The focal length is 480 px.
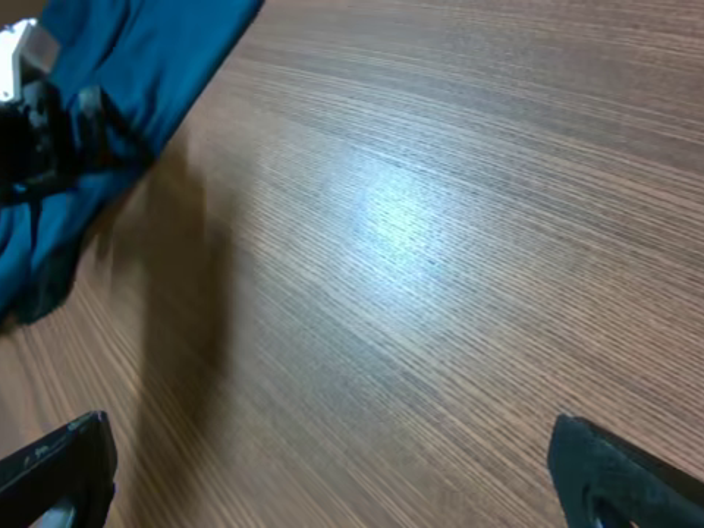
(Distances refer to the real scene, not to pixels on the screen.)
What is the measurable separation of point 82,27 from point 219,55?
253 mm

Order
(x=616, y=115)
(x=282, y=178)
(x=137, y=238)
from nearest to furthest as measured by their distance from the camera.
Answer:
(x=616, y=115)
(x=282, y=178)
(x=137, y=238)

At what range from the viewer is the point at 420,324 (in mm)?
265

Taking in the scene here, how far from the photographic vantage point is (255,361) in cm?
31.6

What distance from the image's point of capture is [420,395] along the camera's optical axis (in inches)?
9.99

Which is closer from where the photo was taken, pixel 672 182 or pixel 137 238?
pixel 672 182

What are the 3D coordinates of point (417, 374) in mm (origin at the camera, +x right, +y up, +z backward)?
(35, -60, -258)

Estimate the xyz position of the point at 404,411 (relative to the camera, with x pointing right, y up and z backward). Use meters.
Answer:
(0.028, -0.079, -0.256)

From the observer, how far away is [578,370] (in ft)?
0.72

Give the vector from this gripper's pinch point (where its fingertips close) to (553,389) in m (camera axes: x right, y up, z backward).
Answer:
(0.096, -0.024, -0.128)

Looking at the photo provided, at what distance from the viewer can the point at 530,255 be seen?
245 millimetres

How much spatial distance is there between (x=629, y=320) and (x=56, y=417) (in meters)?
0.45

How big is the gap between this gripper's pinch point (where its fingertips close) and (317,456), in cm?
19.6

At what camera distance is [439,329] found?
259mm

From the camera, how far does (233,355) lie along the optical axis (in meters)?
0.33

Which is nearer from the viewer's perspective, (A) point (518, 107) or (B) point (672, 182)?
(B) point (672, 182)

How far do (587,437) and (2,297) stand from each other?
1.827 feet

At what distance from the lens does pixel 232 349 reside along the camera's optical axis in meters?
0.33

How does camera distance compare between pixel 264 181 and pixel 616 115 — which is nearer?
pixel 616 115

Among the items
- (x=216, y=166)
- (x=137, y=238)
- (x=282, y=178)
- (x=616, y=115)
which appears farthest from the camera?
(x=137, y=238)

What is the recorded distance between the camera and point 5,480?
6.4 cm

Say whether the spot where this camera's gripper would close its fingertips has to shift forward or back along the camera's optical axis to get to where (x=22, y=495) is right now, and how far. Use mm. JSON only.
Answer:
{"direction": "back", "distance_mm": 29}

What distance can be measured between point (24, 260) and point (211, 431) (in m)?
0.30

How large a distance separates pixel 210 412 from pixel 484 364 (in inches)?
7.49

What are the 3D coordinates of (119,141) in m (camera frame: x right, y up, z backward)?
(-0.195, 0.103, -0.393)

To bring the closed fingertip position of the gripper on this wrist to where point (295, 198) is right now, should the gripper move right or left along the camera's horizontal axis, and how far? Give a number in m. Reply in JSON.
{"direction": "left", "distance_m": 0.038}

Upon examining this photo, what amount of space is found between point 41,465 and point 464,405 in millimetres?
204
